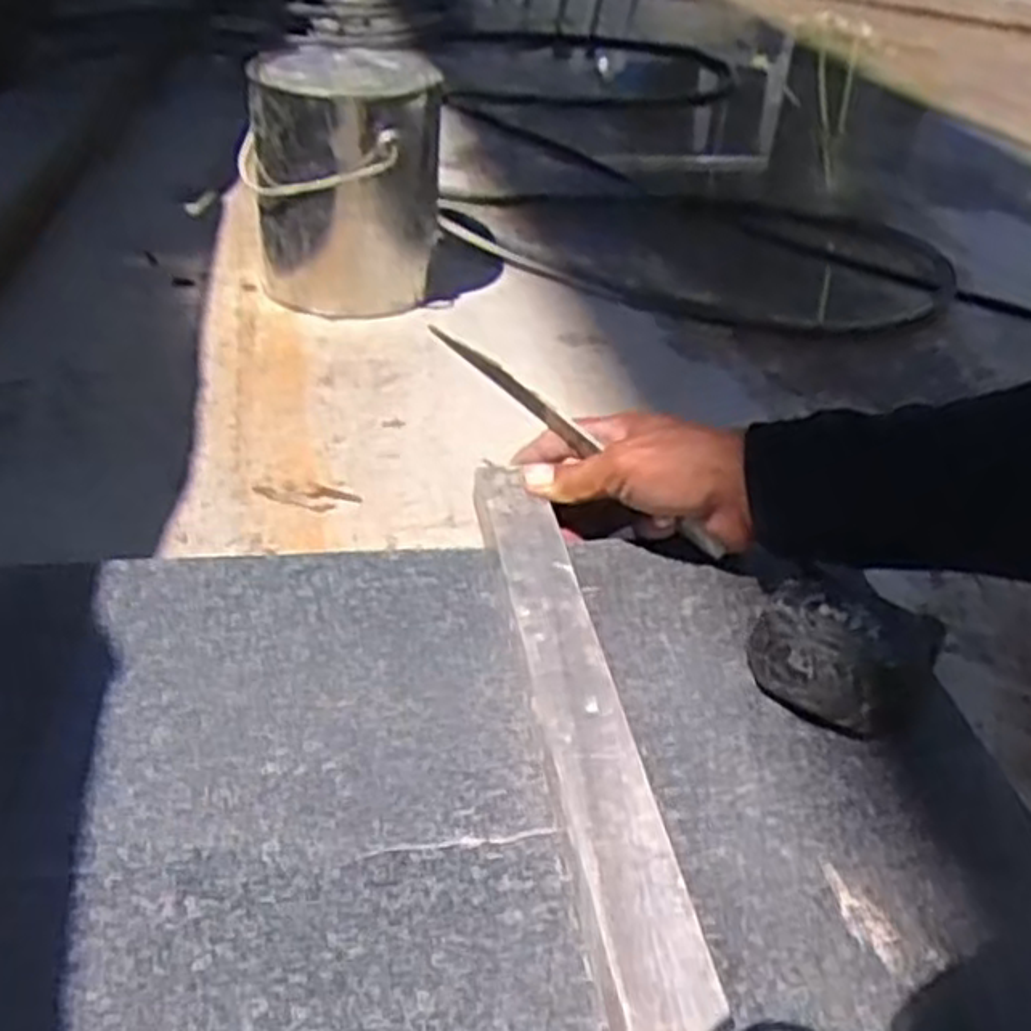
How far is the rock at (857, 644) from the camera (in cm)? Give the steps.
Edges: (761, 610), (921, 694)
True size ~ 9.0 cm
Size in pixels = sqrt((921 - 761)**2 + (694 - 610)**2) = 181 px
Focal length ~ 1070 px
Distance from the camera = focal length * true size / size in pixels = 1070 * 9.0 / 181 = 53.2 cm
